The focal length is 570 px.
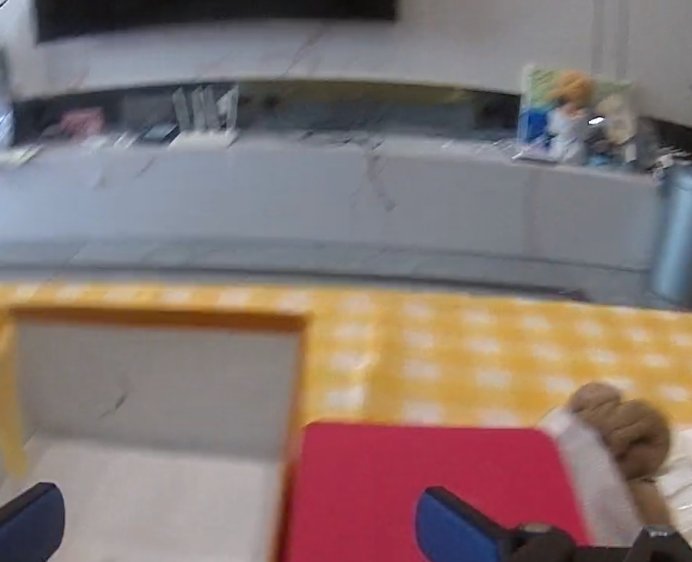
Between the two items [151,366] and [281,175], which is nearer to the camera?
[151,366]

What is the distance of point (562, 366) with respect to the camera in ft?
1.609

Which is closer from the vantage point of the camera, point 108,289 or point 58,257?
point 108,289

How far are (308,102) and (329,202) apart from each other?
369 mm

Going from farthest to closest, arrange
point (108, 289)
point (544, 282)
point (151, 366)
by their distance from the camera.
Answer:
point (544, 282)
point (108, 289)
point (151, 366)

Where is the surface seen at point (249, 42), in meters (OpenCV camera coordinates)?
(-0.276, -0.756, 1.695)

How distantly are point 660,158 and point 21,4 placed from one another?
2178 millimetres

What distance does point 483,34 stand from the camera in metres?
1.671

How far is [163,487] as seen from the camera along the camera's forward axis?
0.334 metres

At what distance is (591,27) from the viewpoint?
1.637 metres

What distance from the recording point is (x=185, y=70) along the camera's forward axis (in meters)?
1.729

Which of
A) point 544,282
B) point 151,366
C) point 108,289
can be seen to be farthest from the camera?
point 544,282

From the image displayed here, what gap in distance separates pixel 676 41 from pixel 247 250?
163.1 centimetres

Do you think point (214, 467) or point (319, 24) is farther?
point (319, 24)

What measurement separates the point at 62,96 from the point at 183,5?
0.561 m

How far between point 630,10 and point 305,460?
196.1 cm

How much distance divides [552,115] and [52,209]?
161.1 centimetres

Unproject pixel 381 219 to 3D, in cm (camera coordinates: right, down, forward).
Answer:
(10.5, -18.0, 167.6)

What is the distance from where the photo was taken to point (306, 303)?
1.860ft

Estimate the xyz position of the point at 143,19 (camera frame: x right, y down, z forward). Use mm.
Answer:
(-578, -821, 1567)

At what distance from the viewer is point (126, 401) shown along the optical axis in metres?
0.349

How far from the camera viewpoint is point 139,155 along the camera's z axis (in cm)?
160.6

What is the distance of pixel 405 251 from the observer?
170.7cm
